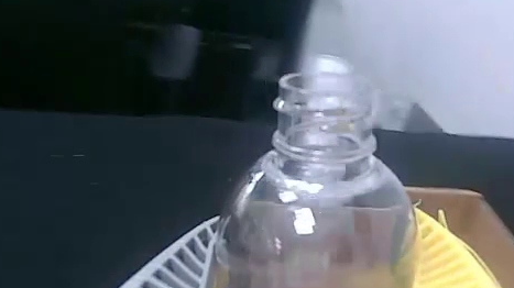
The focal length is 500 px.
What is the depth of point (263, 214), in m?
0.100
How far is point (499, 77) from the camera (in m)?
1.210
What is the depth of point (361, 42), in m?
1.913
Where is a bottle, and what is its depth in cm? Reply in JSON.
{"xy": [317, 231], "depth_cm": 9.5}
